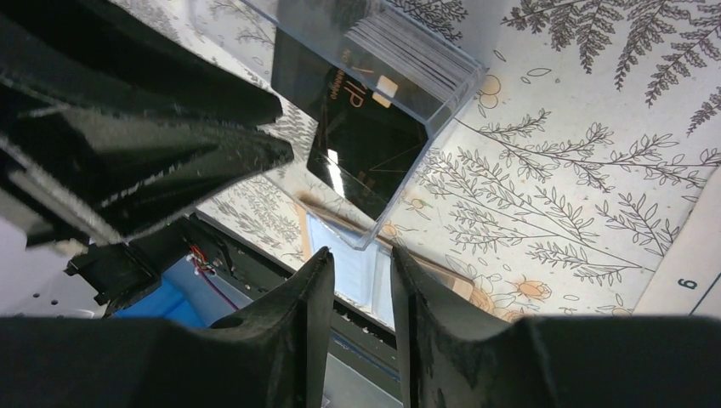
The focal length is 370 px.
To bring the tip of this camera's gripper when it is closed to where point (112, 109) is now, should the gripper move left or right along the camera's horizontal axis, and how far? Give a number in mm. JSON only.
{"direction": "left", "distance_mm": 79}

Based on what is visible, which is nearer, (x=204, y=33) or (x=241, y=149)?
(x=241, y=149)

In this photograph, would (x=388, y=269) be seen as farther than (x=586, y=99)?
Yes

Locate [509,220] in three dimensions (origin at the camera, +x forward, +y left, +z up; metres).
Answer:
(0.210, -0.083, -0.007)

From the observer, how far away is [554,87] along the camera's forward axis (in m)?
0.156

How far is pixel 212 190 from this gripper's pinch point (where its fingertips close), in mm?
73

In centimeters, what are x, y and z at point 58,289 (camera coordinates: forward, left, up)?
(39.4, 33.1, -8.8)

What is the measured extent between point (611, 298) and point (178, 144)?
23.2 cm

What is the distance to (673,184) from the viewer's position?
15.2 centimetres

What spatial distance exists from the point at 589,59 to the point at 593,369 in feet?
0.492

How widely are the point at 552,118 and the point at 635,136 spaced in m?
0.033

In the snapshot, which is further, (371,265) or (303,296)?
(371,265)

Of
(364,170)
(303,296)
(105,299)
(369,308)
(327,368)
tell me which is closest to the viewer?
(303,296)

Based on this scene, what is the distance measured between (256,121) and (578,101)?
0.475ft

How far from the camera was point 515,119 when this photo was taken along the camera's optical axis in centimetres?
17.3

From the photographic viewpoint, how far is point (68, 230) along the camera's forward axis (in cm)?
13.9

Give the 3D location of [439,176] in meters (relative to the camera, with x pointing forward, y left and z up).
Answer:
(0.219, -0.045, 0.019)

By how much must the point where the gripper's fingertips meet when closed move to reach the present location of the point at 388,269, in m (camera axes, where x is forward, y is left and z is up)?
(0.143, -0.021, -0.031)

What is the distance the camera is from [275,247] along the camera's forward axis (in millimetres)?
408

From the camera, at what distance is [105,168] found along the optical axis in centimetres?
14.0

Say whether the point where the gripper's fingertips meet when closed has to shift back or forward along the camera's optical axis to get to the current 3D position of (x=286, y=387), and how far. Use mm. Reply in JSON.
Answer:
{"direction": "back", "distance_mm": 86}

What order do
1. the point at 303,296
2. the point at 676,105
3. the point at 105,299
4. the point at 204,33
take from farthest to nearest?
the point at 105,299 > the point at 204,33 > the point at 676,105 > the point at 303,296

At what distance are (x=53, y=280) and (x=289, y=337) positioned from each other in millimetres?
461

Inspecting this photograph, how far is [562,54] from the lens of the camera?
14.7cm

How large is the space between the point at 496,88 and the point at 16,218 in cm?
19.6

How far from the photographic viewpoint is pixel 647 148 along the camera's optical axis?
15.0cm

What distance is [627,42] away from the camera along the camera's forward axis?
0.133 metres
